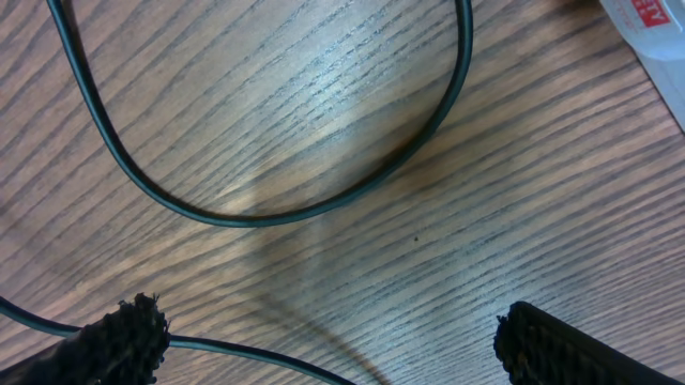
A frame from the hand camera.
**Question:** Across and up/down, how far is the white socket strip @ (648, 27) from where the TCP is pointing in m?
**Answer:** 0.078 meters right and 0.073 meters up.

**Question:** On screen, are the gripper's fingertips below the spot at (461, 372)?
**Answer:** No.

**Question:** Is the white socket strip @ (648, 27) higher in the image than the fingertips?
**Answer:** Yes.

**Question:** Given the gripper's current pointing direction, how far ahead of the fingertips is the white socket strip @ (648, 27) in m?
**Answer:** 0.025 meters.

